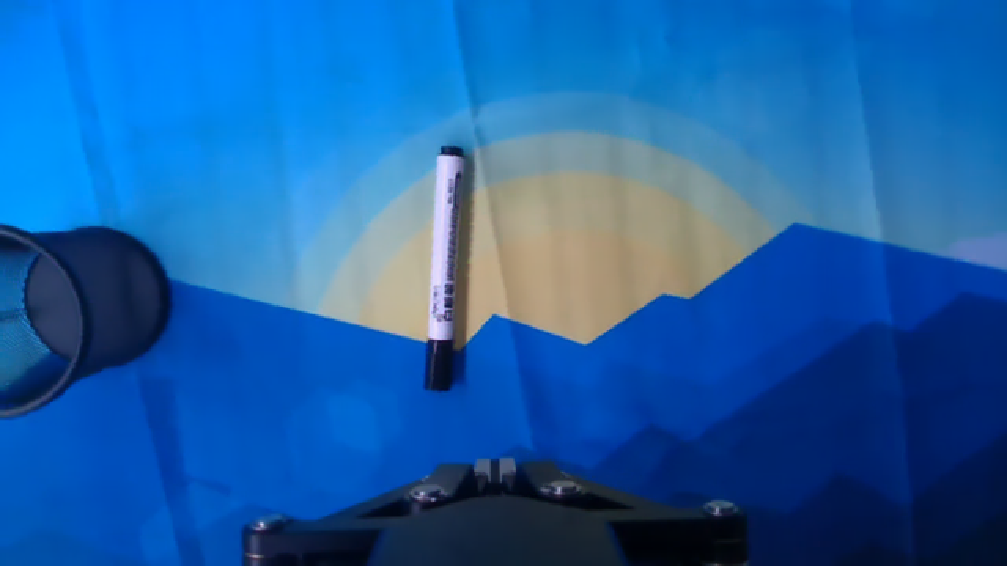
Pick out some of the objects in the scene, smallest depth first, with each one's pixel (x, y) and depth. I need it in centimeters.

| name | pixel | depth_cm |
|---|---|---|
| black mesh pen holder | [77, 304] | 32.6 |
| white marker pen | [450, 164] | 40.8 |

